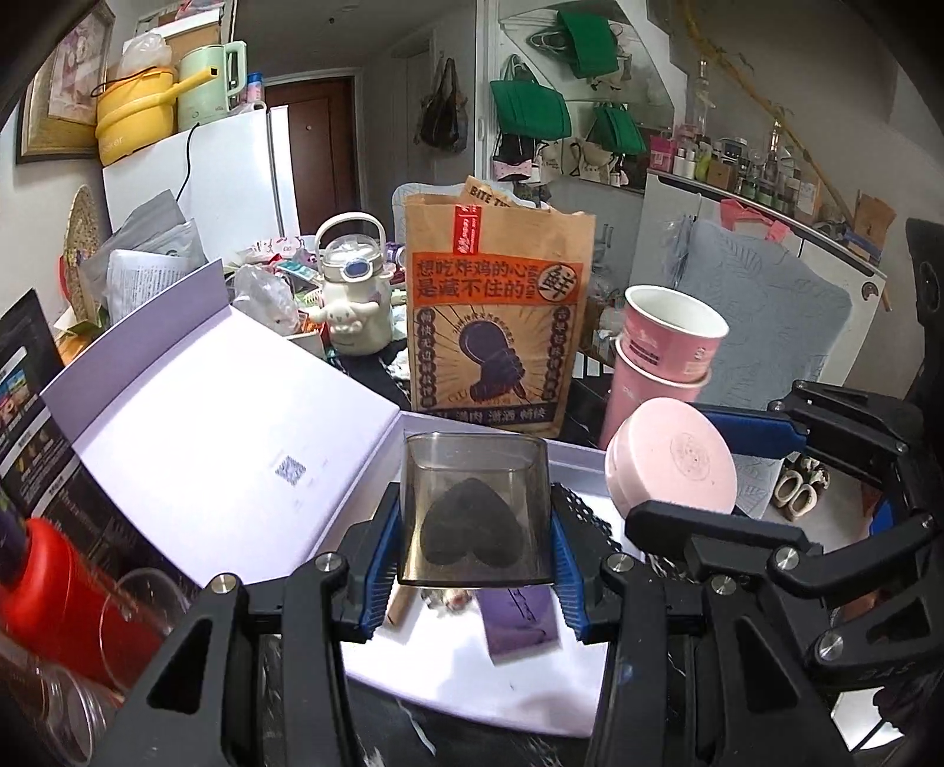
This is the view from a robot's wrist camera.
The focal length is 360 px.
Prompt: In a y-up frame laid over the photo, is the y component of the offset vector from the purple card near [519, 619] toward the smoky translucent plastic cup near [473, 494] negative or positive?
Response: positive

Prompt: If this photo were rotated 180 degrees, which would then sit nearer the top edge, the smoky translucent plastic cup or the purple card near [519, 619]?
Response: the purple card

